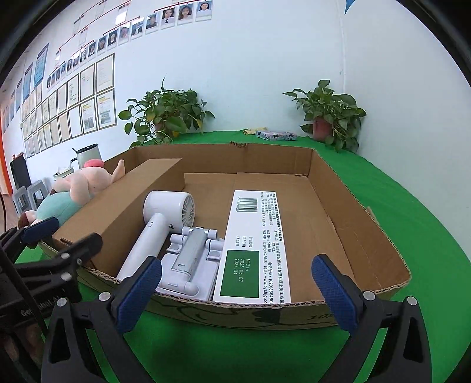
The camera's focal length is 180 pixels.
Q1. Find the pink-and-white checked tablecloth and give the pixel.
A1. This image doesn't seem to have a pink-and-white checked tablecloth in it.

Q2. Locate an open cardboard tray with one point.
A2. x=362, y=212

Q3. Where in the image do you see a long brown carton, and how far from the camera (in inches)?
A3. x=124, y=206, 7 in

